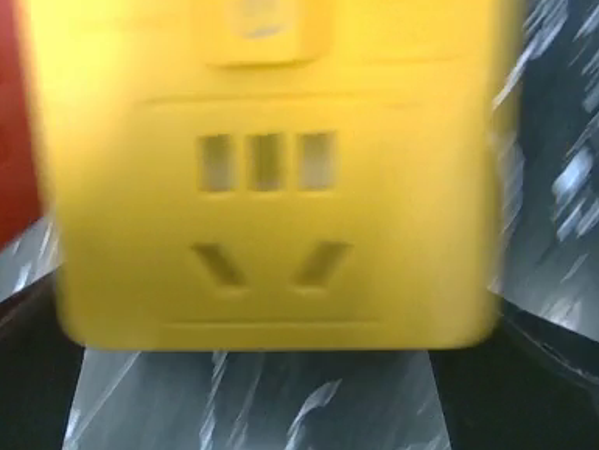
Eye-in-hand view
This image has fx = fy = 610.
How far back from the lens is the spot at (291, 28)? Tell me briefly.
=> The spot at (291, 28) sits 0.072 m from the camera.
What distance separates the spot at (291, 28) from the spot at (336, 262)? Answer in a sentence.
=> A straight line from the spot at (291, 28) to the spot at (336, 262) would be 0.030 m long.
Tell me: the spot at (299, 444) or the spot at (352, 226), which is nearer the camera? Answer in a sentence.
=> Of the spot at (299, 444) and the spot at (352, 226), nearest the camera position is the spot at (352, 226).
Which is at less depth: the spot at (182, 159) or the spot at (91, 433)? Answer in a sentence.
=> When the spot at (182, 159) and the spot at (91, 433) are compared by distance to the camera, the closer is the spot at (182, 159).
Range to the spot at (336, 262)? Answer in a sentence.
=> Along the camera's viewing axis, the spot at (336, 262) is 0.081 m out.
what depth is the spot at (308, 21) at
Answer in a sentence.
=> In this image, the depth of the spot at (308, 21) is roughly 0.072 m.
